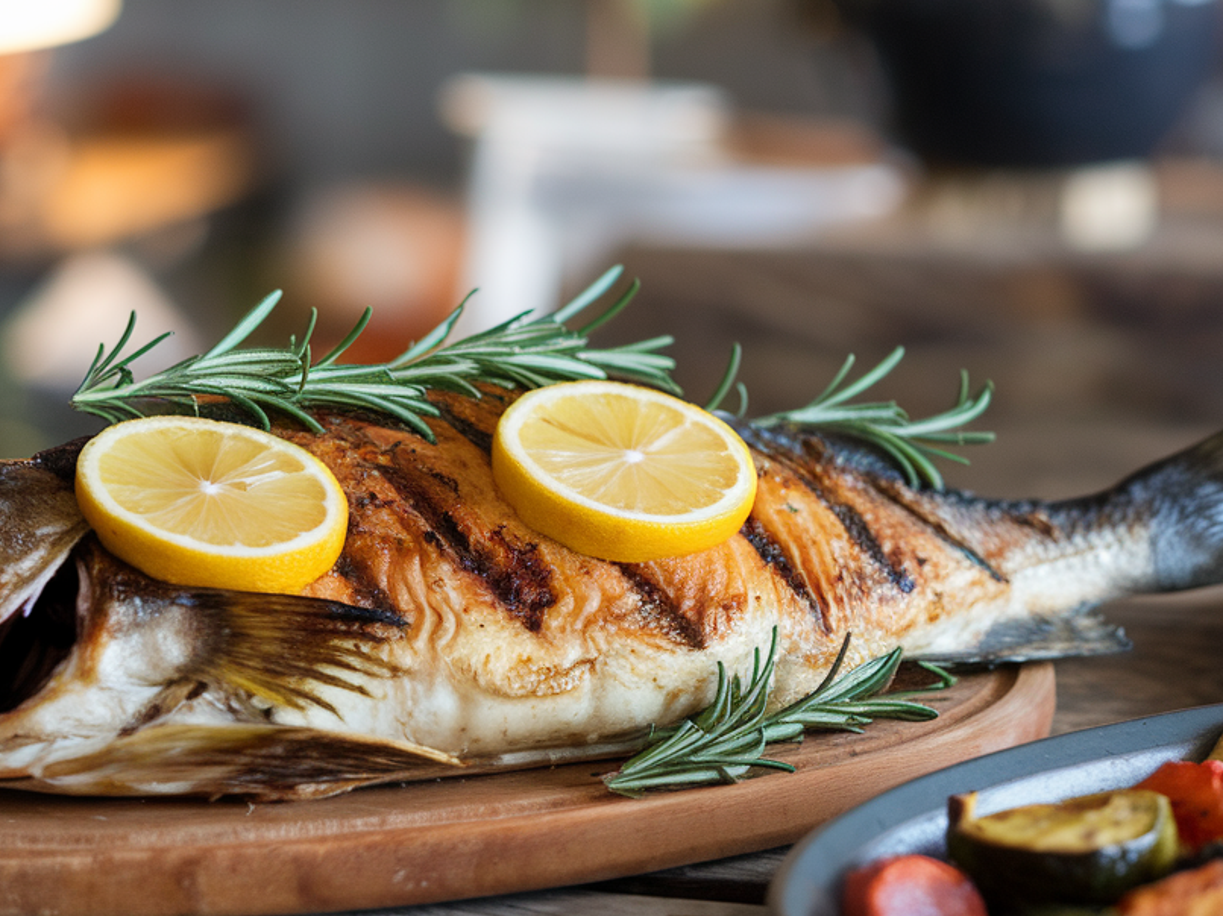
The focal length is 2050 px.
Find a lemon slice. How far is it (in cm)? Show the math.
Pixel: (213, 505)
Edges: (78, 470), (343, 534)
Apparent size = sqrt((343 - 78)^2 + (534 - 470)^2) = 273 px
Actual size: about 6.1 cm
Depth = focal length * actual size / apparent size = 2050 * 6.1 / 273 = 45.8 cm
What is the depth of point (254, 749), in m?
0.448
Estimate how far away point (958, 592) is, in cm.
52.7
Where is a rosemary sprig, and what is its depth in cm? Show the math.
Pixel: (374, 385)
Edges: (69, 404), (666, 343)
Apparent size = sqrt((666 - 69)^2 + (404 - 343)^2) = 600 px
Actual size: about 15.1 cm
Depth = focal length * actual size / apparent size = 2050 * 15.1 / 600 = 51.6 cm
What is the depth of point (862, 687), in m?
0.490
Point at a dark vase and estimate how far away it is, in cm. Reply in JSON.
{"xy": [1044, 55], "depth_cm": 102.6}
